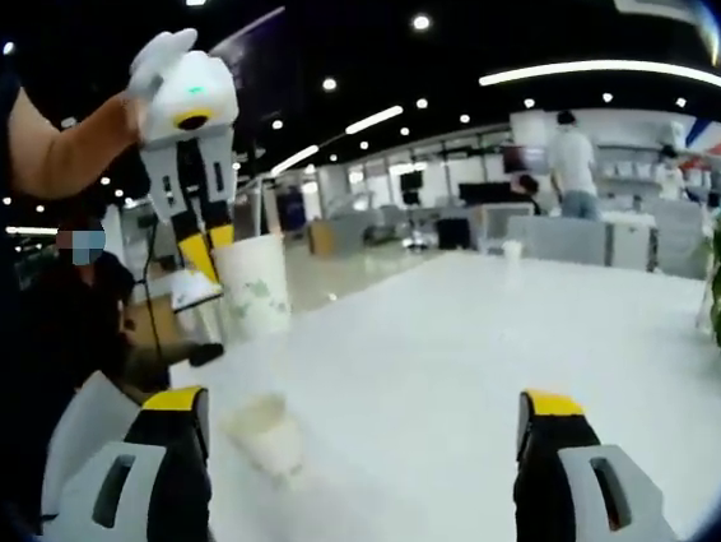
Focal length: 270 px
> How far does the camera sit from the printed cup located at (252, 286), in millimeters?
206 millimeters.
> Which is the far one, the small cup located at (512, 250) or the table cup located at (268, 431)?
The small cup.
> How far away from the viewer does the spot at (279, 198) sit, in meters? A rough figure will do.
5.77 meters.
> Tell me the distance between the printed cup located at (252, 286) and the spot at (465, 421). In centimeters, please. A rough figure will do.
30 centimeters.
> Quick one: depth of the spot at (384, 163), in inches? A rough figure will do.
224 inches.
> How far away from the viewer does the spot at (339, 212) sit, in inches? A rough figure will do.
233 inches.
